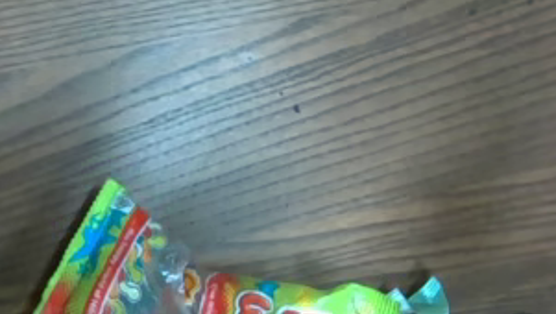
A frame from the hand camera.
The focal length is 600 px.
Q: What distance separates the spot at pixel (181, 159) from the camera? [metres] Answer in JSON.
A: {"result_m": 0.344}
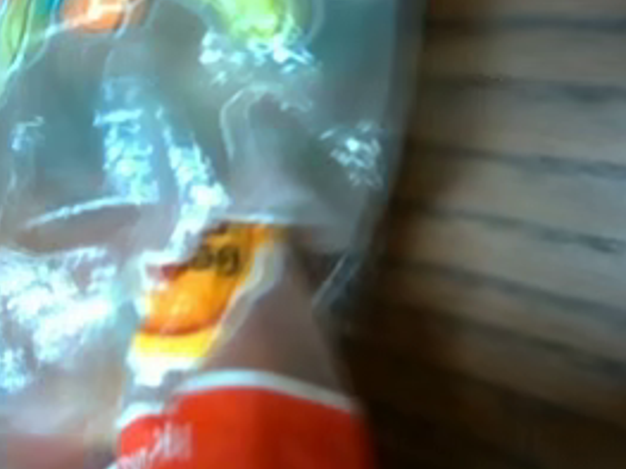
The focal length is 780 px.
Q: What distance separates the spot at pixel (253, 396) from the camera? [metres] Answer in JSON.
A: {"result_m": 0.072}
